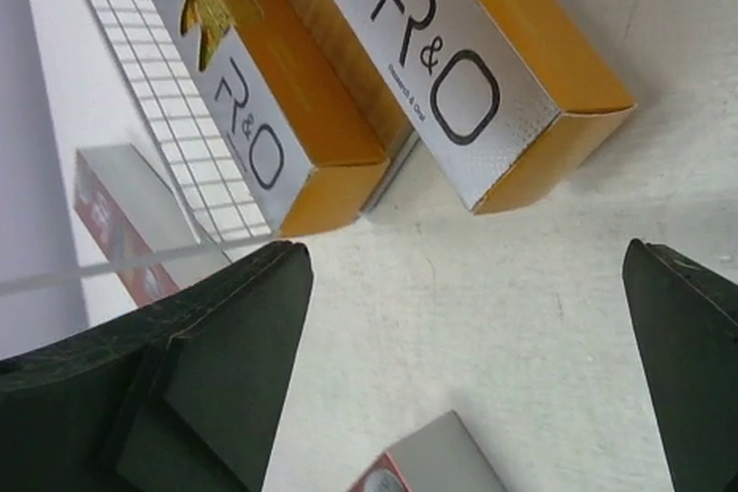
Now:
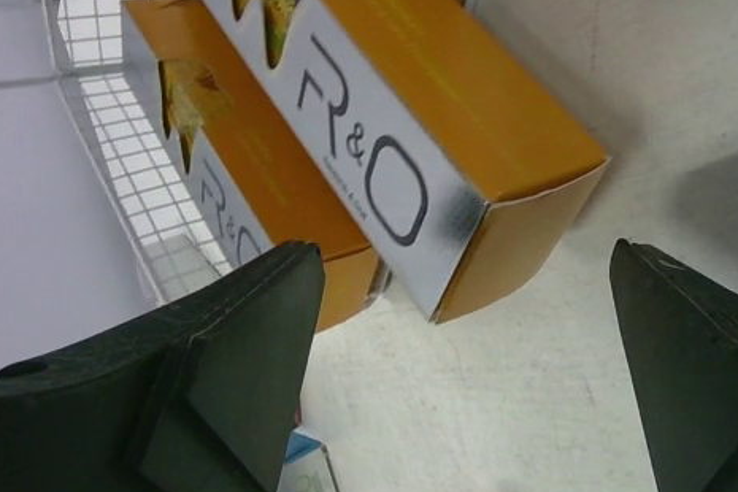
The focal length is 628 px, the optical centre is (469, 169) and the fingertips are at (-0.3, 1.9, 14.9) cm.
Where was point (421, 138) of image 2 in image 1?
[507, 54]
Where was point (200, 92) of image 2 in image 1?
out of view
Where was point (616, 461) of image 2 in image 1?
[572, 367]
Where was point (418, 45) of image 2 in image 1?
out of view
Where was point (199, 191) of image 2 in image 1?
[214, 88]
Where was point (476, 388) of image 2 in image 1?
[447, 304]
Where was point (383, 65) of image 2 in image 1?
out of view
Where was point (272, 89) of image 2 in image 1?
[341, 0]
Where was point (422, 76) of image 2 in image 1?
[506, 9]
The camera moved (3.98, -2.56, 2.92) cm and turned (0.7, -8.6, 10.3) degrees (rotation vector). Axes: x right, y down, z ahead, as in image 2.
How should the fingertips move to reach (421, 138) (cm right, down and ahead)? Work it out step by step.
Match in image 1: (507, 54)
Lens distortion: small
Without the rotation = (507, 54) rotated by (-0.7, 8.6, -10.3) degrees = (581, 46)
Parallax in x = 581 - 421 = 160 px
Pixels from centre = 581 - 469 = 112 px
Depth = (focal length * move right - pixels from centre * move ahead) / parallax = (628 * 3.98 - 112 * 2.92) / 160 = (2499.44 - 327.04) / 160 = 2172.4 / 160 = 13.6 cm
Right of the camera = (x - centre x) * depth / focal length = (421 - 469) * 13.6 / 628 = -1.0 cm
Down from the camera = (y - centre y) * depth / focal length = (138 - 169) * 13.6 / 628 = -0.7 cm
From the fingertips = (right, down, depth) - fingertips = (-1.0, -0.7, 13.6) - (-0.3, 1.9, 14.9) = (-0.7, -2.6, -1.3) cm
Between the fingers? no
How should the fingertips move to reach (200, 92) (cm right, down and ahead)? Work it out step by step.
Match in image 1: out of view, so can't triangulate
Depth by eye: about 27.0 cm
Right of the camera = (x - centre x) * depth / focal length = (200 - 469) * 27.0 / 628 = -11.6 cm
Down from the camera = (y - centre y) * depth / focal length = (92 - 169) * 27.0 / 628 = -3.3 cm
From the fingertips = (right, down, depth) - fingertips = (-11.6, -3.3, 27.0) - (-0.3, 1.9, 14.9) = (-11.3, -5.2, 12.1) cm
Between the fingers? no
